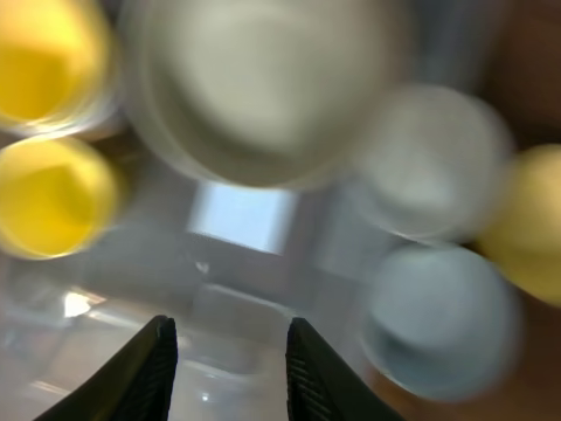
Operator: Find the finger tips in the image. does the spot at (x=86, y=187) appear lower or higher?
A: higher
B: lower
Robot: A
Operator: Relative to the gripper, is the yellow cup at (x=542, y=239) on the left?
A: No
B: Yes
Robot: A
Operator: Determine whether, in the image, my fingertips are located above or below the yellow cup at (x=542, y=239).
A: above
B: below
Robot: B
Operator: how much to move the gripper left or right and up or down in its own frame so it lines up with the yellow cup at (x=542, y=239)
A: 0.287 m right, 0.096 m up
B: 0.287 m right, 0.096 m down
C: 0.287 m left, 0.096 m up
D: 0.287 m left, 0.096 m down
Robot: B
